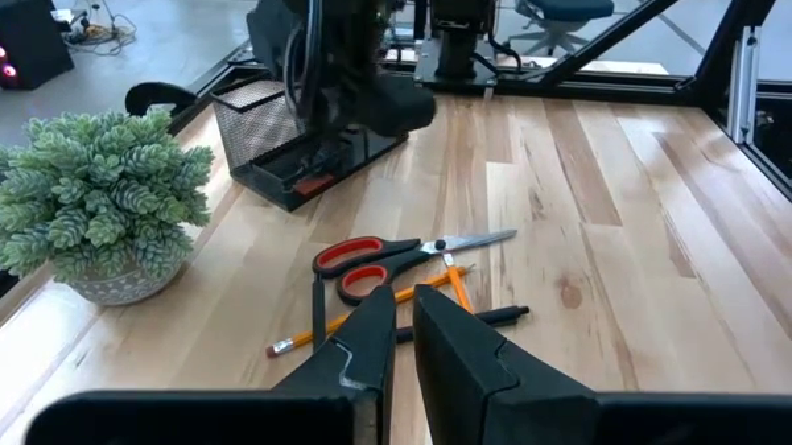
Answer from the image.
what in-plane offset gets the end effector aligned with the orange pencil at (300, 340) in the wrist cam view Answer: 64mm left, 127mm down
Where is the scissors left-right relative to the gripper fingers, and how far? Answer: 18mm left
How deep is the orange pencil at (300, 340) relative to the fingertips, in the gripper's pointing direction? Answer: ~175mm
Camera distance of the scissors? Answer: ~380mm
